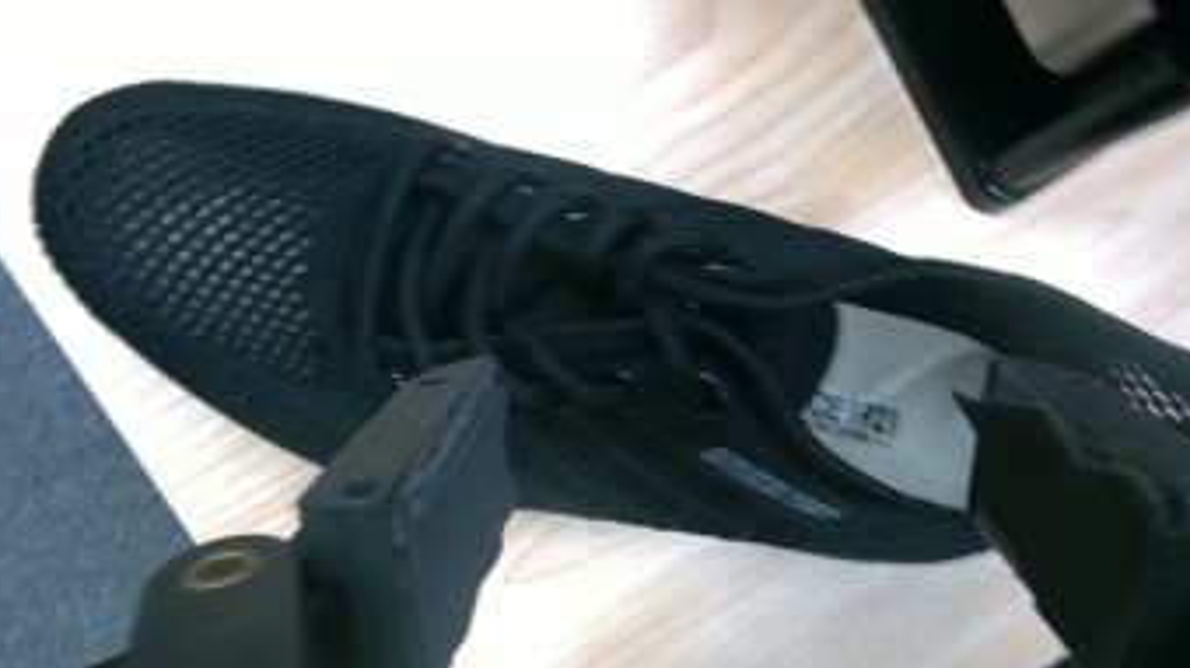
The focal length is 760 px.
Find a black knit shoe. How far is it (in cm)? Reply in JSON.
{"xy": [306, 243], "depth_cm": 19.7}
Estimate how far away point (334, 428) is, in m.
0.20
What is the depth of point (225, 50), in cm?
22.4
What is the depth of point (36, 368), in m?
0.79
